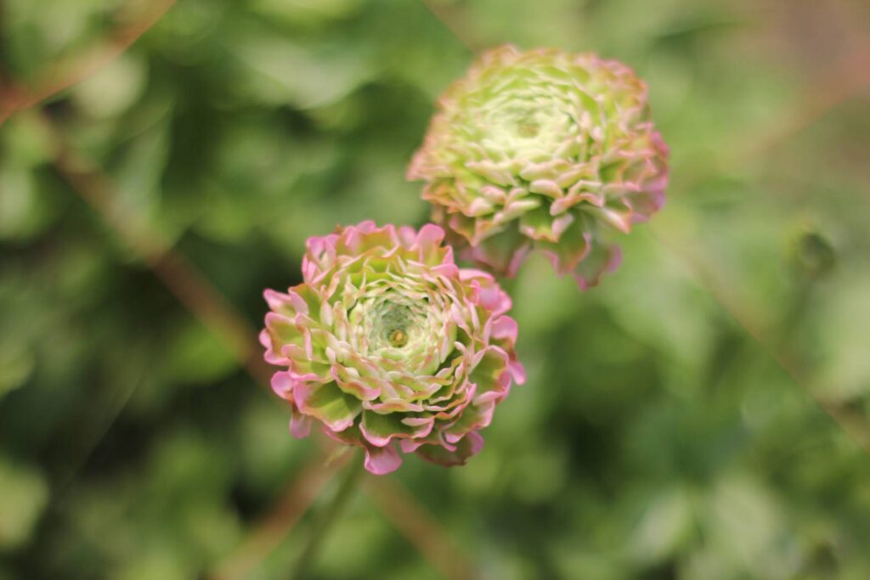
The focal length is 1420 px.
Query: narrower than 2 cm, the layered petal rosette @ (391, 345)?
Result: no
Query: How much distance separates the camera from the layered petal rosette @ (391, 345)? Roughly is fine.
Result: 28 cm
